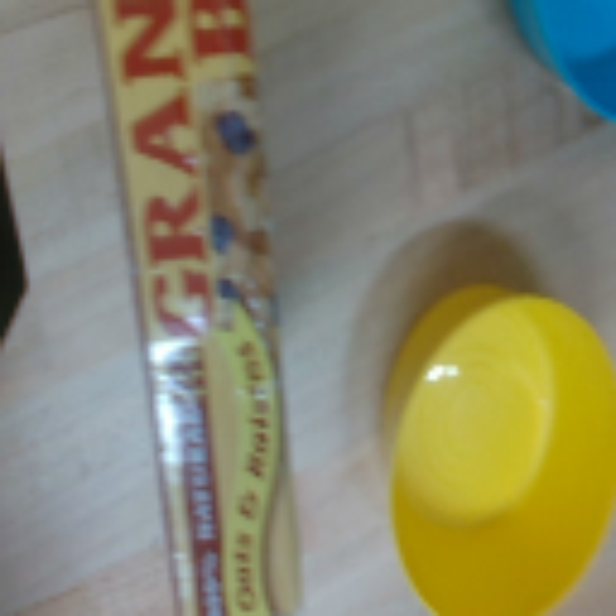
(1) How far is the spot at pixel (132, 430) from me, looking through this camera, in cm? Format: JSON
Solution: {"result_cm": 28.1}
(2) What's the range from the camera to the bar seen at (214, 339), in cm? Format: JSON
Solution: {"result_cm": 15.5}
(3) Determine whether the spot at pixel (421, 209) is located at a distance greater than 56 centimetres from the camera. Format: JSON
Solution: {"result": false}
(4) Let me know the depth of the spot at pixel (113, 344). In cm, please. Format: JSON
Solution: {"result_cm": 27.1}
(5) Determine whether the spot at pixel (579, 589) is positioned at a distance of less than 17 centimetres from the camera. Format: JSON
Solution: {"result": false}
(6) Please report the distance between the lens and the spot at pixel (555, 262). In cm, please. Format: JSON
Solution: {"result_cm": 31.1}
